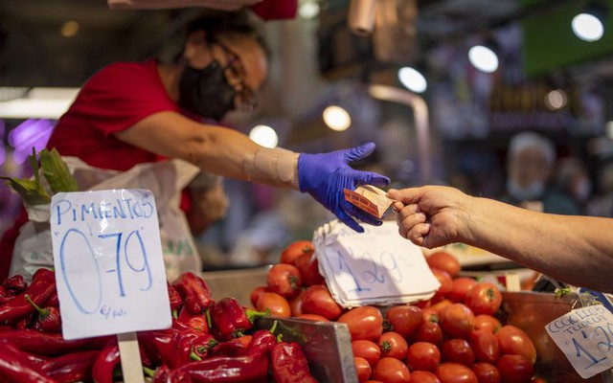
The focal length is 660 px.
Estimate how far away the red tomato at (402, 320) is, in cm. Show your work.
Opposite edges: (385, 319), (423, 319)
True size ≈ 13.3 cm
Size in pixels = 423 - 385 = 38 px
Distance = focal length × true size / size in pixels = 660 × 13.3 / 38 = 231.0 cm
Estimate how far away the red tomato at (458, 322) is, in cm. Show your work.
Opposite edges: (439, 319), (474, 319)
True size ≈ 12.7 cm
Size in pixels = 474 - 439 = 35 px
Distance = focal length × true size / size in pixels = 660 × 12.7 / 35 = 239.5 cm
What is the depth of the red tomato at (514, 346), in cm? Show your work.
Opposite edges: (496, 336), (536, 350)
True size ≈ 14.9 cm
Size in pixels = √((536 - 496)² + (350 - 336)²) = 42 px
Distance = focal length × true size / size in pixels = 660 × 14.9 / 42 = 234.1 cm
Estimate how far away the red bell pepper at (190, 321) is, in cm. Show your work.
Opposite edges: (176, 317), (208, 329)
True size ≈ 10.9 cm
Size in pixels = √((208 - 176)² + (329 - 317)²) = 34 px
Distance = focal length × true size / size in pixels = 660 × 10.9 / 34 = 211.6 cm
